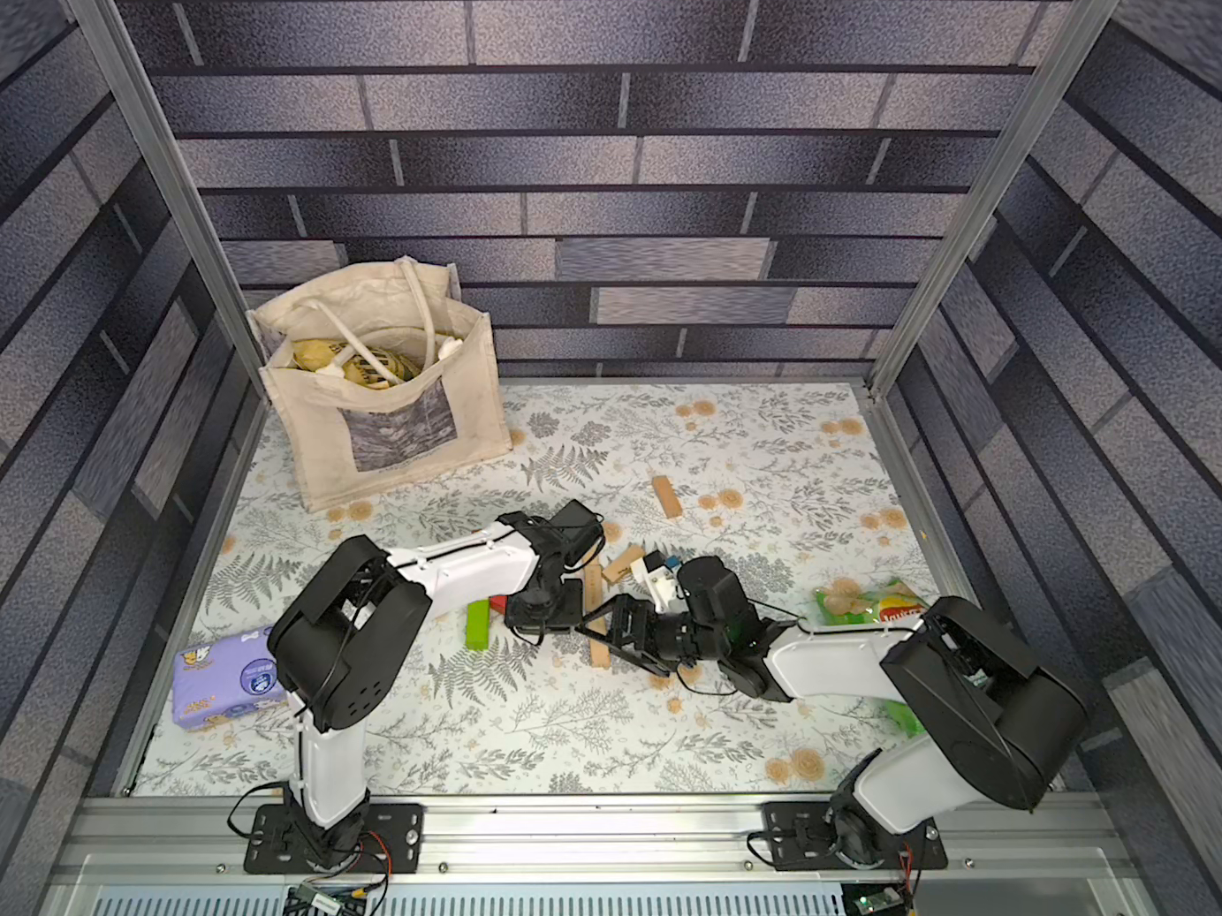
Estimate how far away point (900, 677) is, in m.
0.487
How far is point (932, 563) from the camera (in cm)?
101.1
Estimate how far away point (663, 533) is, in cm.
102.8
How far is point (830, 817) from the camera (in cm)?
75.6
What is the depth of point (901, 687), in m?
0.490
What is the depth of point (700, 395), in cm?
122.5
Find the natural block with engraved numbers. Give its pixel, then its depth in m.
(595, 581), 0.961 m
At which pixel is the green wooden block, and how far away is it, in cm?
(478, 613), 91.4 cm
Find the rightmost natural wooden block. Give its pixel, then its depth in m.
(666, 494), 1.072 m
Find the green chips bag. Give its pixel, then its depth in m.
(841, 601), 0.880 m
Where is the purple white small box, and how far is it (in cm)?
(212, 682), 82.4 cm
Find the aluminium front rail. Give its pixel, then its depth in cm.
(547, 836), 77.3 cm
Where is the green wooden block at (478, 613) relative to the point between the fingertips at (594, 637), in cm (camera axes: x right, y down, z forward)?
-16.2, -2.1, 4.4
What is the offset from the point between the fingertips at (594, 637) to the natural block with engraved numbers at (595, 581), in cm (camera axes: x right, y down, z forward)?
0.9, -5.6, 9.1
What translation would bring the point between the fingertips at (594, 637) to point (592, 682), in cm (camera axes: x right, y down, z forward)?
-0.2, 6.3, 0.6
